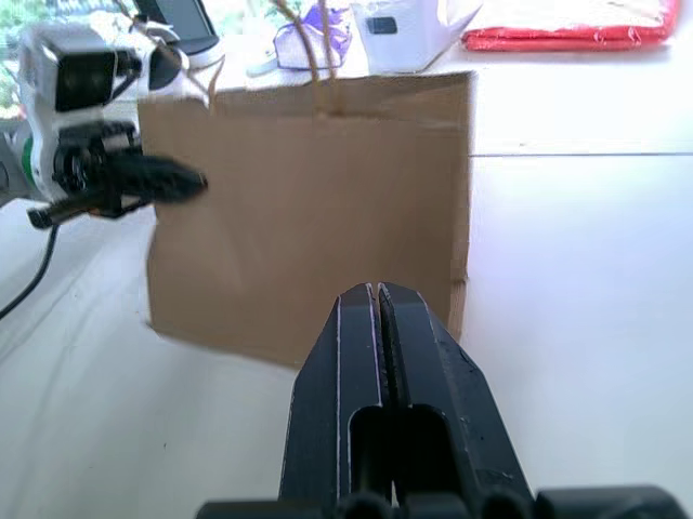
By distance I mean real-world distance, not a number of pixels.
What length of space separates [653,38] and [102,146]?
520 mm

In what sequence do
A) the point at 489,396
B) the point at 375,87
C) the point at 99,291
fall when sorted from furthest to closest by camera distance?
the point at 99,291
the point at 375,87
the point at 489,396

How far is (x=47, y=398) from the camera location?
302mm

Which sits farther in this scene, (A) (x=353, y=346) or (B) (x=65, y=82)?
(B) (x=65, y=82)

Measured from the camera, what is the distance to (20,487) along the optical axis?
10.26 inches

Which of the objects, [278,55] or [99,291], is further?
[278,55]

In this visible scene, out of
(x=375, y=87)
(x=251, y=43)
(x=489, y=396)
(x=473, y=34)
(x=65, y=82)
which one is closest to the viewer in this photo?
(x=489, y=396)

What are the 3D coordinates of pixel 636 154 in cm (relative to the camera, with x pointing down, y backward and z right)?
(-8.2, -33.0, 22.9)

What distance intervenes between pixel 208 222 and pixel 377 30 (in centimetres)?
36.5

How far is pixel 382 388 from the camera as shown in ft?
0.21

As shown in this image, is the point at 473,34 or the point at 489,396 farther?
the point at 473,34

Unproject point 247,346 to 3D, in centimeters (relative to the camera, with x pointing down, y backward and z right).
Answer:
(5.7, -28.1, -6.2)

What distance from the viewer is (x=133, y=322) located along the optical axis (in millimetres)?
333

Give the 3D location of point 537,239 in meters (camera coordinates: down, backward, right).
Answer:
(-0.014, -0.292, 0.134)

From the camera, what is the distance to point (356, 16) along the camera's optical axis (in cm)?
50.4

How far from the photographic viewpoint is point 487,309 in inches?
10.47

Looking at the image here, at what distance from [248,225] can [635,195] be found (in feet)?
0.88

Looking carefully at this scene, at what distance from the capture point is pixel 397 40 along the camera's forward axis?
49.7 centimetres

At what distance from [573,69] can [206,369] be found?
45.0 cm

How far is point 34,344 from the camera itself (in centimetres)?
34.1

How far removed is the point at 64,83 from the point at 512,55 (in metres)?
0.45

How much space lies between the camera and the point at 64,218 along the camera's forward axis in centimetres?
26.3

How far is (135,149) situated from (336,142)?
16.0cm
